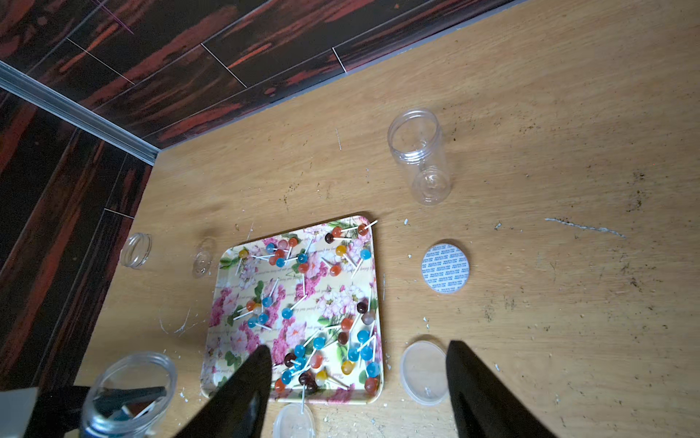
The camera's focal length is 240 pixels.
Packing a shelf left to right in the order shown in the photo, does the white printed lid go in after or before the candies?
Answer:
after
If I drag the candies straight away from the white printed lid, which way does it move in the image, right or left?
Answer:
left
